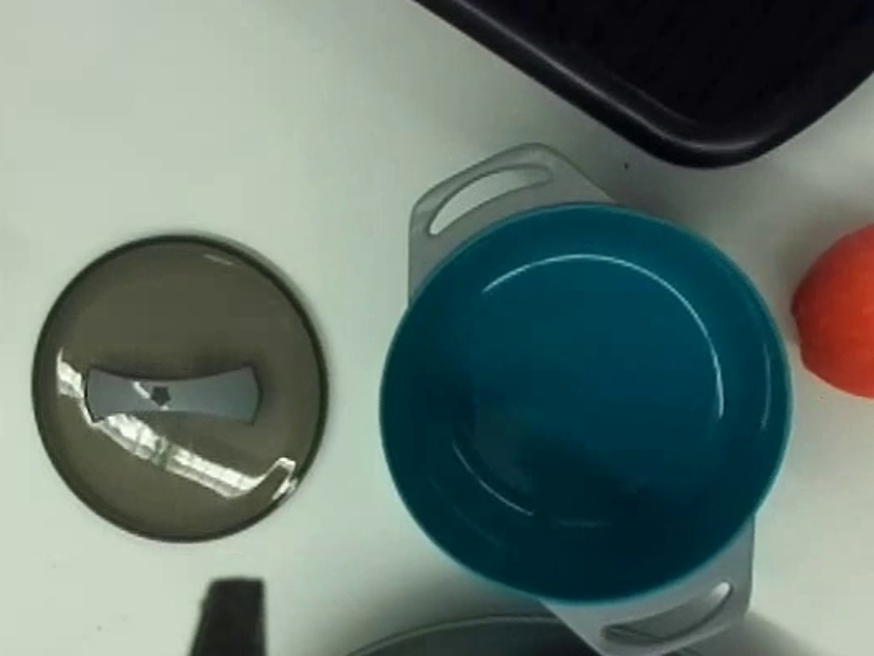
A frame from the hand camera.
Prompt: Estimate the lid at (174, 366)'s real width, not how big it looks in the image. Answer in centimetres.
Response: Maybe 11.1 centimetres.

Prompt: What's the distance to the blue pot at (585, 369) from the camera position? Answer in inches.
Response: About 15.8 inches from the camera.

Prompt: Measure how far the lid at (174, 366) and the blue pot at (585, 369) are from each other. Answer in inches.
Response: Approximately 5.8 inches.

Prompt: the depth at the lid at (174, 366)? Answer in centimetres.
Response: 44.1 centimetres, roughly.

